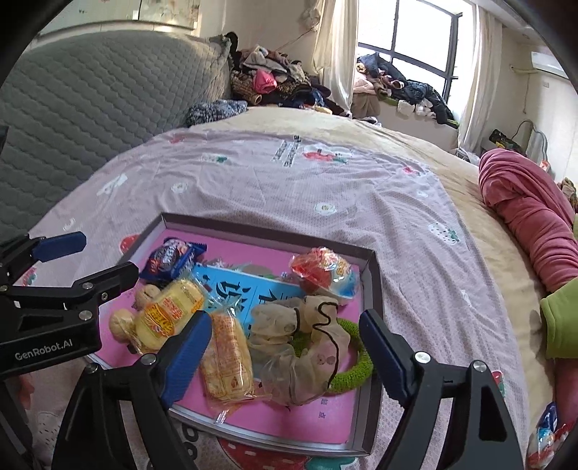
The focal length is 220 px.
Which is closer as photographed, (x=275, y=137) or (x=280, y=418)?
(x=280, y=418)

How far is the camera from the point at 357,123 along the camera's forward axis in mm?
1074

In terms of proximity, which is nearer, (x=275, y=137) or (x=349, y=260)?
(x=349, y=260)

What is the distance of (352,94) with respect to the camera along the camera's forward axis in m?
1.741

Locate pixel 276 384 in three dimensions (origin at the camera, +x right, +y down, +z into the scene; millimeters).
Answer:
(-8, 99, 146)

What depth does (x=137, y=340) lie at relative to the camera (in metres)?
0.156

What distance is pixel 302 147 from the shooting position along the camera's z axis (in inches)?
22.69

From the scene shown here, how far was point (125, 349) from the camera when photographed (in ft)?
0.564

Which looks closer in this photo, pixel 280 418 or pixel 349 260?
pixel 280 418

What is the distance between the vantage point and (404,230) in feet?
1.083

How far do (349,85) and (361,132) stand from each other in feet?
4.505

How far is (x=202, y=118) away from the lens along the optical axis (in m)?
0.867

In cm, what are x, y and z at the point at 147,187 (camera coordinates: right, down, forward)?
(-29.0, -13.5, 38.0)

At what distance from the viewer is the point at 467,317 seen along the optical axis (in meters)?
0.217

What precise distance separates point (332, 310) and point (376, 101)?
2.541 metres

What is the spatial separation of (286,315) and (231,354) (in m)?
0.053

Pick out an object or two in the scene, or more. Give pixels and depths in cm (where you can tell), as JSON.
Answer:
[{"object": "orange cracker packet", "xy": [226, 358], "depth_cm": 15.5}, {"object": "red snack packet", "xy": [322, 271], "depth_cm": 20.4}, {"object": "green knitted ring", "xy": [356, 369]}, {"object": "beige scrunchie", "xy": [300, 336], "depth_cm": 16.7}]

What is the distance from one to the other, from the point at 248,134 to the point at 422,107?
7.668ft
